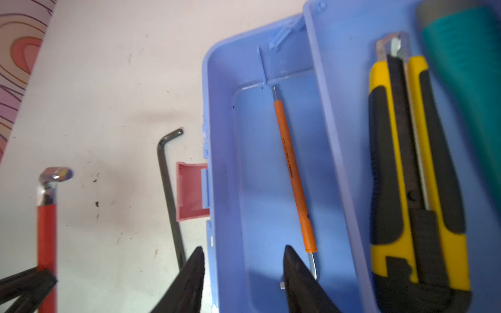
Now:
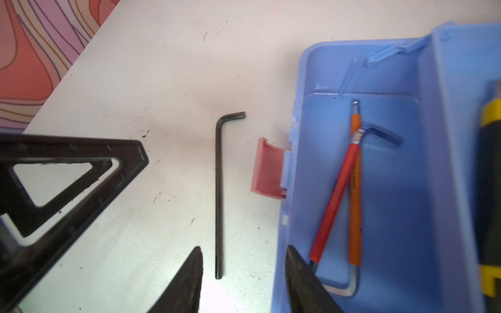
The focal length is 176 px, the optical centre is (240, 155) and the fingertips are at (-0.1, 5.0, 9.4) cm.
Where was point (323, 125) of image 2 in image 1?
[255, 120]
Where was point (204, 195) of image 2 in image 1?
[161, 223]
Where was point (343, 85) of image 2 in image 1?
[264, 73]
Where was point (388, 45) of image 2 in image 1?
[279, 28]
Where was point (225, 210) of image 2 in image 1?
[182, 233]
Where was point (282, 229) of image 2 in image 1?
[211, 250]
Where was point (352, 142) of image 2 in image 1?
[280, 130]
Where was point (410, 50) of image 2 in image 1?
[299, 28]
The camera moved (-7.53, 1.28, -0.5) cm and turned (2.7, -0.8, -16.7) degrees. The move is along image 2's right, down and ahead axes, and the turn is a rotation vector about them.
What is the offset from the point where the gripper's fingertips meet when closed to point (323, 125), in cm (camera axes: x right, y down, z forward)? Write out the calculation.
In image 1: (255, 120)
Lens distortion: small
Without the rotation = (255, 120) rotated by (-2.7, 0.8, 16.7) degrees = (266, 134)
Parallax in x = 266 − 323 = -57 px
Pixels from centre = 266 − 240 = 26 px
Depth = (focal length × move right − pixels from centre × move ahead) ÷ parallax = (176 × (-7.53) − 26 × (-0.5)) ÷ (-57) = (-1325.28 − (-13)) ÷ (-57) = -1312.28 ÷ (-57) = 23.0 cm
Right of the camera ≈ 10.9 cm
Down from the camera ≈ -3.7 cm
From the fingertips = (right, down, depth) − fingertips = (10.9, -3.7, 23.0) − (-0.1, 5.0, 9.4) = (11.0, -8.7, 13.6) cm
Would the fingertips close on that exact spot? no
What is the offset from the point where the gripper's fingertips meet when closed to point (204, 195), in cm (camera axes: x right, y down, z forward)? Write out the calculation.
In image 1: (161, 223)
Lens distortion: small
Without the rotation = (161, 223) rotated by (-2.7, 0.8, 16.7) degrees = (145, 206)
Parallax in x = 145 − 204 = -59 px
Pixels from centre = 145 − 240 = -95 px
Depth = (focal length × move right − pixels from centre × move ahead) ÷ parallax = (176 × (-7.53) − (-95) × (-0.5)) ÷ (-59) = (-1325.28 − 47.5) ÷ (-59) = -1372.78 ÷ (-59) = 23.3 cm
Right of the camera ≈ -4.9 cm
Down from the camera ≈ 5.0 cm
From the fingertips = (right, down, depth) − fingertips = (-4.9, 5.0, 23.3) − (-0.1, 5.0, 9.4) = (-4.8, 0.0, 13.9) cm
Would the fingertips close on that exact spot? no
